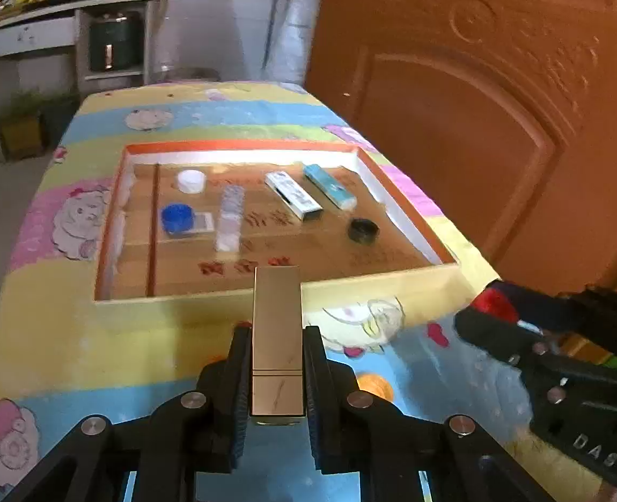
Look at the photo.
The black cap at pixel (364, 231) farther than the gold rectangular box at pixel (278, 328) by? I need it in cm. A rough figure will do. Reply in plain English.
Close to 21 centimeters.
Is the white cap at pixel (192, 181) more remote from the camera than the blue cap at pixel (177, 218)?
yes
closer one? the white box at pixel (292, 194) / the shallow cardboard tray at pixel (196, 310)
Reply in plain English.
the shallow cardboard tray
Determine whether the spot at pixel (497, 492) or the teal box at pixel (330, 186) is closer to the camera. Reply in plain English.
The spot at pixel (497, 492) is closer.
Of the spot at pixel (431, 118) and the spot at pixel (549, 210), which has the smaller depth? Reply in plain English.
That's the spot at pixel (549, 210).
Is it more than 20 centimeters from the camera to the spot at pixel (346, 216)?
yes
